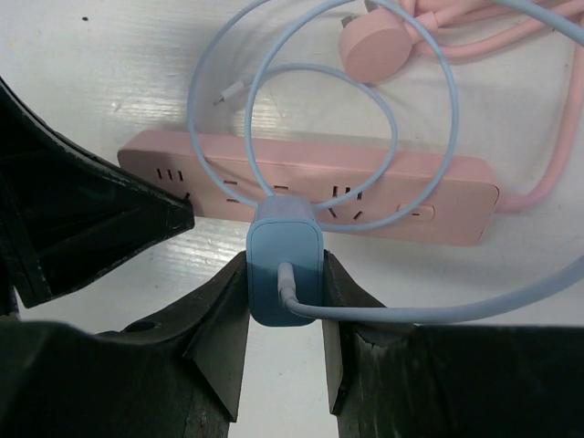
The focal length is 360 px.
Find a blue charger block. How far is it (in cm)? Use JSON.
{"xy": [285, 233], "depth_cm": 12.4}
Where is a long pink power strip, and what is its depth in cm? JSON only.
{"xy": [317, 172], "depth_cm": 18.3}
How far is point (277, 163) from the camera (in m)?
0.18
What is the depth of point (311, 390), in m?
0.24
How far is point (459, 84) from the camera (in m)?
0.20
